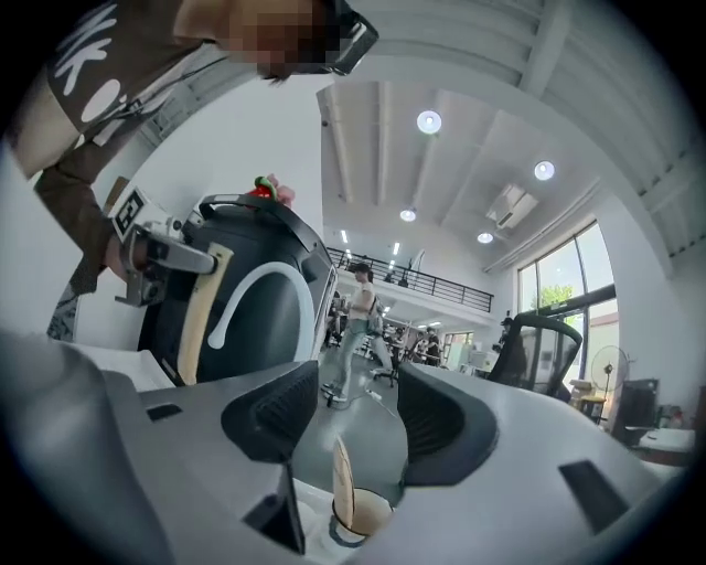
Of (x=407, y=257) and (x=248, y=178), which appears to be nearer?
(x=248, y=178)

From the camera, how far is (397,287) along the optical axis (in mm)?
5895

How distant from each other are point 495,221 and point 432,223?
2.388 meters

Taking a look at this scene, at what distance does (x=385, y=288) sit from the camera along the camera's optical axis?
5976mm

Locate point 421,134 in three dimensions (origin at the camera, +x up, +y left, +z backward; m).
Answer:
(4.063, -1.861, -3.526)

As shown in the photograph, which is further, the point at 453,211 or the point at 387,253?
the point at 387,253

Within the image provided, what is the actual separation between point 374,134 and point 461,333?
26.180 ft

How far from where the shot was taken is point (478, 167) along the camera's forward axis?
3422 mm

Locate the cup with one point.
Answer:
(370, 519)

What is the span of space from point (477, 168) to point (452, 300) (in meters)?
4.289

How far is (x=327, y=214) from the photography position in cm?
692.8

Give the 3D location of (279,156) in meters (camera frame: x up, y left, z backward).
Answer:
(0.891, 0.532, -0.965)

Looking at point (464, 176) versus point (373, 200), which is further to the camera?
point (373, 200)

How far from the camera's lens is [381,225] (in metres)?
6.409

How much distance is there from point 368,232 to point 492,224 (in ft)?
15.070

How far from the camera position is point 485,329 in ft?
16.227

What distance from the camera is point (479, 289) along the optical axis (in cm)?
537.8

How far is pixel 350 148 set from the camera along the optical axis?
4723 mm
